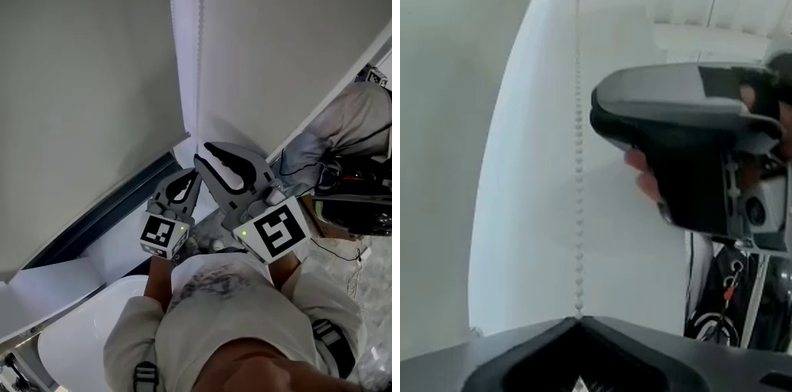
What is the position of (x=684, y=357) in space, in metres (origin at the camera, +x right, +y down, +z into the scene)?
(0.031, 0.053, 0.055)

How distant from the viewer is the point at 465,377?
39 mm

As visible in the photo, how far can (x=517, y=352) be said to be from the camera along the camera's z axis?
0.057 meters

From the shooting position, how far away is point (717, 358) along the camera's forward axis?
5.1cm

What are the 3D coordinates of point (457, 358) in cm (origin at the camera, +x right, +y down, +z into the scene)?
(-4.7, 5.6, 4.8)

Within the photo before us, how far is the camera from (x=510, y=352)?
57mm

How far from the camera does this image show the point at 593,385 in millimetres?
78

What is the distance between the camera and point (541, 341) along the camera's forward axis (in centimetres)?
6.8

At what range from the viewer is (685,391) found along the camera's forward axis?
3.9cm

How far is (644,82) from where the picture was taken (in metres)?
0.093

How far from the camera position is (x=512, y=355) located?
5.4cm
